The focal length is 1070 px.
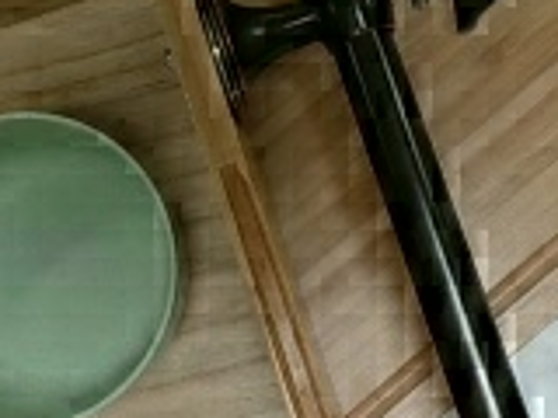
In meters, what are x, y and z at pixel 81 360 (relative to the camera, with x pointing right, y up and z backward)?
(-0.077, -0.059, -0.418)

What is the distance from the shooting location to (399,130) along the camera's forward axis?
1.190ft

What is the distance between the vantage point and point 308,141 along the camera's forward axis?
1.436 feet

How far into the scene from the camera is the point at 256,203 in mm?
342

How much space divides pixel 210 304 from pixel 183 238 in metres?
0.028

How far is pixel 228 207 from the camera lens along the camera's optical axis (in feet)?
1.108

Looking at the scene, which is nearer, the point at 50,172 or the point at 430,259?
the point at 430,259

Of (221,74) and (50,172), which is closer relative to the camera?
(221,74)

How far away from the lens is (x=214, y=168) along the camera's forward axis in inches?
13.31

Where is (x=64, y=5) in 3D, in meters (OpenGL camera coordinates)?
(-0.086, 0.082, -0.426)

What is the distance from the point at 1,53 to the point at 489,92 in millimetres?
198

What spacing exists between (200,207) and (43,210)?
62 millimetres

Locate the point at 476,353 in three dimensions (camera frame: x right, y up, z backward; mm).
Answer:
(64, -47, -356)

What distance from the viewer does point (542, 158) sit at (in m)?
0.434

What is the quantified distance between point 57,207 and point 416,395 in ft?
0.527

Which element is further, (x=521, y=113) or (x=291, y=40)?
(x=521, y=113)

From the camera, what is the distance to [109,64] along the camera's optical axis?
1.405 feet

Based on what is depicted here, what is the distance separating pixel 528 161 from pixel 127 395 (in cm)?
18.4

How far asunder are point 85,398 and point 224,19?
154mm

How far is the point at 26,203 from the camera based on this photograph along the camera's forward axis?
423 millimetres

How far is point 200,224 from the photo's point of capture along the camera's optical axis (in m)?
0.423
